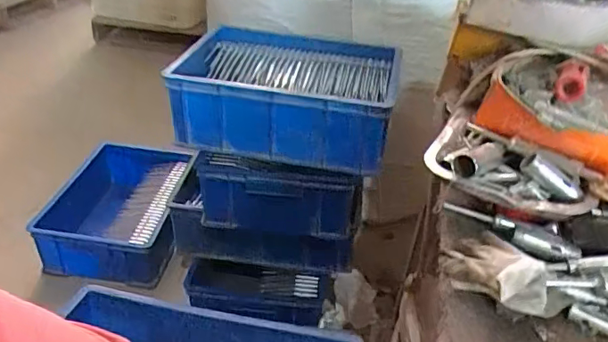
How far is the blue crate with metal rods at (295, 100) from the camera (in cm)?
98.1
